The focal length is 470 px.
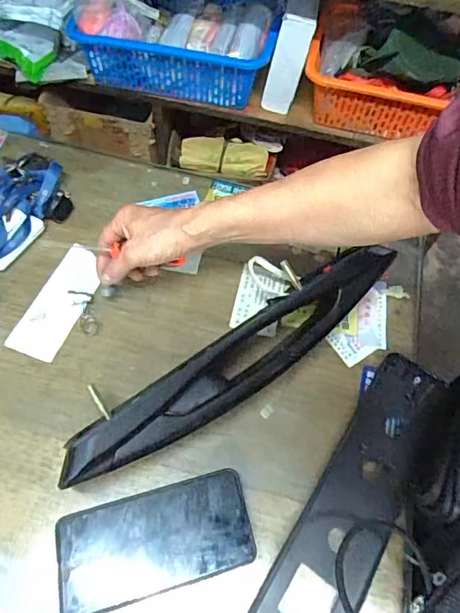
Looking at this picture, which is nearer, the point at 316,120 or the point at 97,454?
the point at 97,454

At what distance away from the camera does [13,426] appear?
1.633 feet

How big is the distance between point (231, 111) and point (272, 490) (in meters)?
1.002

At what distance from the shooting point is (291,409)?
511 millimetres

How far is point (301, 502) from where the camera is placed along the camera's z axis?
18.58 inches

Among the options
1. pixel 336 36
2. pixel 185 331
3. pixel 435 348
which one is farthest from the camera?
pixel 435 348

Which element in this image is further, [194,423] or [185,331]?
[185,331]

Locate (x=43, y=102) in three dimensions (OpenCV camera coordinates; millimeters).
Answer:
(-533, -585, 1307)

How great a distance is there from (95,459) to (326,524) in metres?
0.215

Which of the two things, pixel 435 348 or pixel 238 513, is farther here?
pixel 435 348

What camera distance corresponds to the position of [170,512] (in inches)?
17.56

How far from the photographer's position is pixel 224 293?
570 millimetres

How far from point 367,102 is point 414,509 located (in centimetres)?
94.2

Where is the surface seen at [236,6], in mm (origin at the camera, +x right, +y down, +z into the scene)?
(17, -783, 1149)

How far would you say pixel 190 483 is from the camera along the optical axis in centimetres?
46.4

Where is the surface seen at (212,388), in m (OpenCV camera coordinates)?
(-0.016, 0.075, 0.464)

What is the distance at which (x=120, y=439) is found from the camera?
427 mm

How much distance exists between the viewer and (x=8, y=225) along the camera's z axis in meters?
0.577

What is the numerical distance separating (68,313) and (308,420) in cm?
28.8

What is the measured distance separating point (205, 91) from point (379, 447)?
0.993 metres

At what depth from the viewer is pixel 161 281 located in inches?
22.57

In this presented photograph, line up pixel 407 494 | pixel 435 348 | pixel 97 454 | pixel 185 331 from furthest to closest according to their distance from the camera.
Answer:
pixel 435 348
pixel 185 331
pixel 407 494
pixel 97 454

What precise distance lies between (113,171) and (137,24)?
691 millimetres
